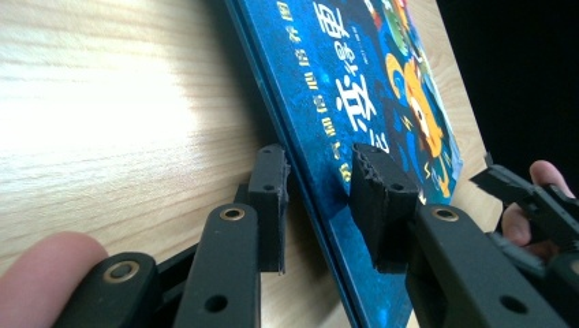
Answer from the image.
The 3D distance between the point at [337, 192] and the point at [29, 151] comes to 0.090 m.
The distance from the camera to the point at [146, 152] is 0.089 m.
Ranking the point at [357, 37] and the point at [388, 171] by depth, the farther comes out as the point at [357, 37].
